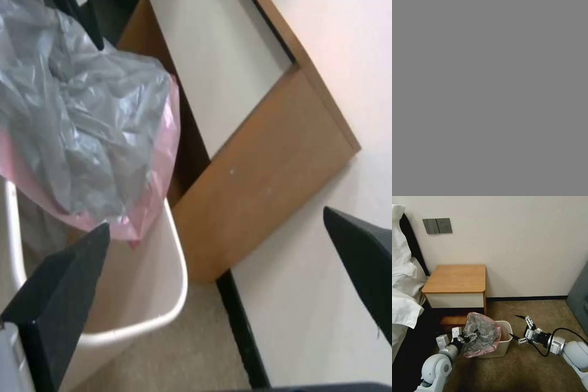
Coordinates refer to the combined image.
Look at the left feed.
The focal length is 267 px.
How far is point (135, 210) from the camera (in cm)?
25.3
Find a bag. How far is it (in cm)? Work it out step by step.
Position in the image: (60, 119)
Edges: (8, 180), (85, 31)
Apparent span = sqrt((85 - 8)**2 + (180 - 31)**2) = 168 px
Physical span ~ 13.5 cm
Distance from the camera = focal length * physical span / apparent span = 267 * 13.5 / 168 = 21.5 cm
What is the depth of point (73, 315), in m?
0.092
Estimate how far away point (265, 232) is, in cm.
64.2
